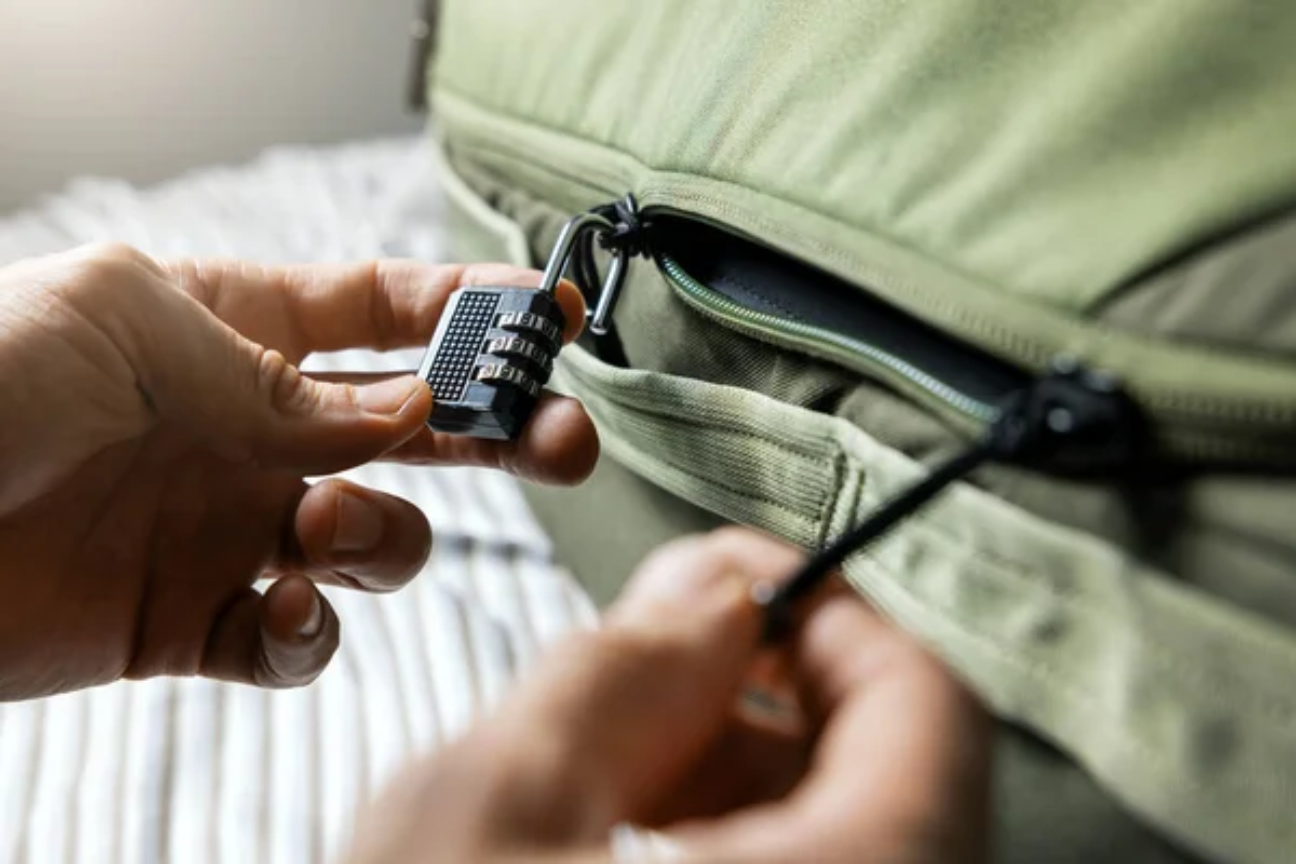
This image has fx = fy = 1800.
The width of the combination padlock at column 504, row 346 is 2.6 centimetres.
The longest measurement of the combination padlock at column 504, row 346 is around 5.6 centimetres.
